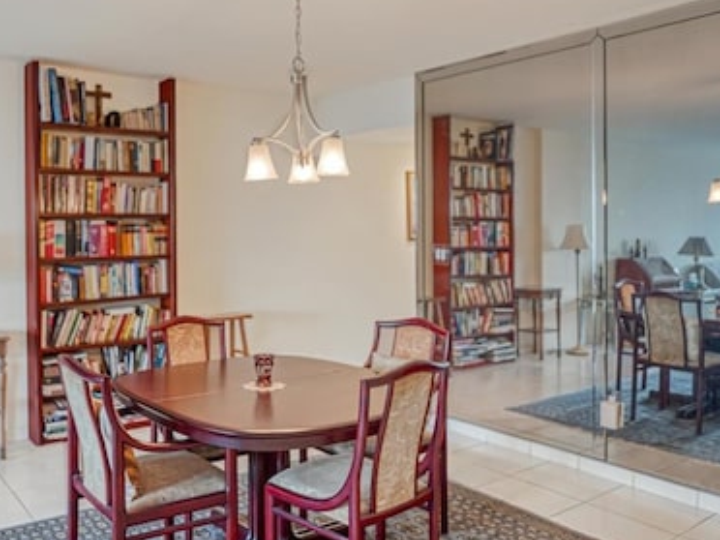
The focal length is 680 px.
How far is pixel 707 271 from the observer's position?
370 cm

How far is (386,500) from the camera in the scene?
244cm

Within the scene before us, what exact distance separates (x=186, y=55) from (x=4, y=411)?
2.57 metres

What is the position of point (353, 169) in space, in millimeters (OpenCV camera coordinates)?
(-71, -938, 6301)

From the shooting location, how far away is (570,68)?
4.18m

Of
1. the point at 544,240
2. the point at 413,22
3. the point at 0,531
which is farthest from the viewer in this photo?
the point at 544,240

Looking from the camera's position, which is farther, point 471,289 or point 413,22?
point 471,289

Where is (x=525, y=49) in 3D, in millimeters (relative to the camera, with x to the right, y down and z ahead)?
(1028, -1388, 4312)

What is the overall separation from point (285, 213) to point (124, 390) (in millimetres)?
3078

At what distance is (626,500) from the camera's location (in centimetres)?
375

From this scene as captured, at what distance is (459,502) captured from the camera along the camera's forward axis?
144 inches

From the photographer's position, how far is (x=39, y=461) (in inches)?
162

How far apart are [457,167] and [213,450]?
2.78 m

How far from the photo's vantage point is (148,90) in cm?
492

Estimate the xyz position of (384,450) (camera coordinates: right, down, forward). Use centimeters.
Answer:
(8, 60, 236)

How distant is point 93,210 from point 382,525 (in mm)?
2947

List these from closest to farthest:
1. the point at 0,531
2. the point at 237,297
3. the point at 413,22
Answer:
the point at 0,531 → the point at 413,22 → the point at 237,297

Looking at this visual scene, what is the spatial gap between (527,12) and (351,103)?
2.28 m

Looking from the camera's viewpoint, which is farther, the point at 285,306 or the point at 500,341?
the point at 285,306

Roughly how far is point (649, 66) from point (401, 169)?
3073mm

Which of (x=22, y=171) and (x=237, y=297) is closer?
(x=22, y=171)

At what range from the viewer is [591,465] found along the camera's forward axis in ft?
13.6

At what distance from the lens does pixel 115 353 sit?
473cm
